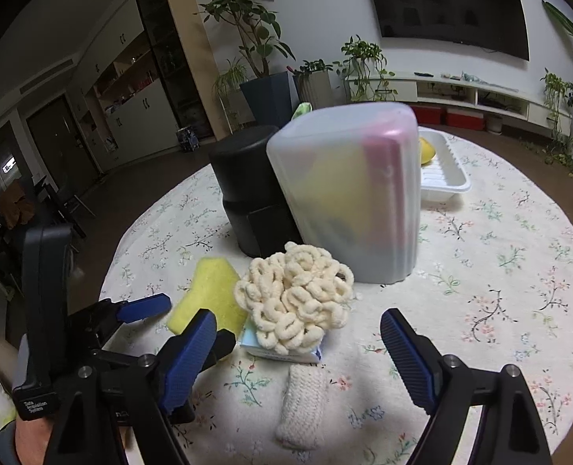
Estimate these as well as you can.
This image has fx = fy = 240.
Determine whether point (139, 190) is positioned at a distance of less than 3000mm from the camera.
yes
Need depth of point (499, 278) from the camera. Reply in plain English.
149mm, roughly.
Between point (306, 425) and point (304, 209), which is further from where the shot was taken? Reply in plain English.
It's point (304, 209).
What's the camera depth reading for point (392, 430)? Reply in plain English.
101mm.
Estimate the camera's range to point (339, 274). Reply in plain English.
I'd say 148mm.
